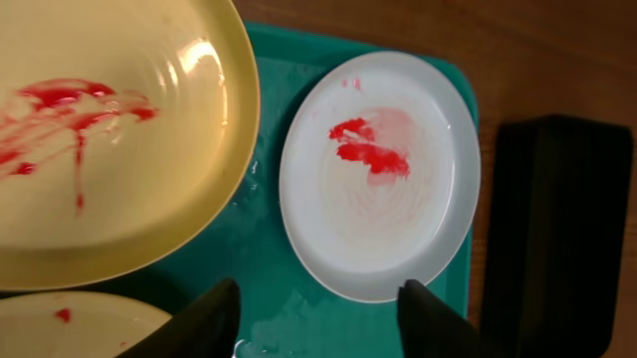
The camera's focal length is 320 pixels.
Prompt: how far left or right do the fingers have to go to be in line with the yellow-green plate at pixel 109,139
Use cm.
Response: Left by 11.0 cm.

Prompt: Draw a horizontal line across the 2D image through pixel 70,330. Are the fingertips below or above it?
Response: Above.

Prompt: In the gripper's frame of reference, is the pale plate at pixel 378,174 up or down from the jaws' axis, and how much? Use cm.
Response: Down by 3.7 cm.

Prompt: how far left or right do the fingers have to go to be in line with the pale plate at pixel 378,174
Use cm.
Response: Right by 4.7 cm.

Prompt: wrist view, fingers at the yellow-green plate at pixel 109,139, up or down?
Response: Up.

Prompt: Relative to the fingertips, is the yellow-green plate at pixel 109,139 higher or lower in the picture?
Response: Higher.

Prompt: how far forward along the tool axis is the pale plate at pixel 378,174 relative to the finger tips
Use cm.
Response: 16.1 cm.

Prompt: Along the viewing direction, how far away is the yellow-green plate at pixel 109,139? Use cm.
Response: 17.0 cm.

